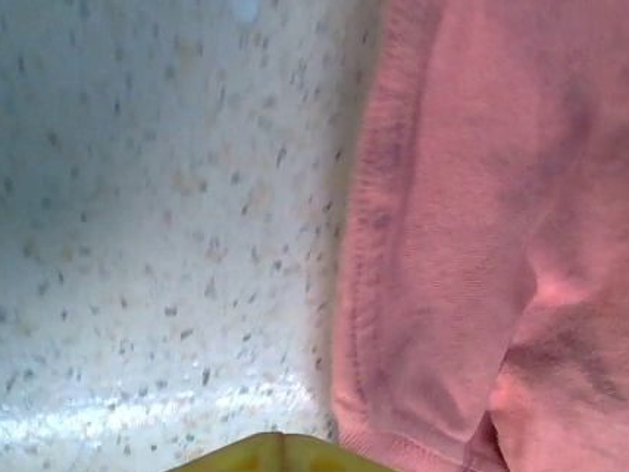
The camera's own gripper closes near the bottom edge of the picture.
> Does the TCP fall short of the pink cloth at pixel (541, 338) after 20 cm along its heading? Return a boolean.
false
> Quick one: is the pink cloth leftward of the tool tip? Return a boolean.
false
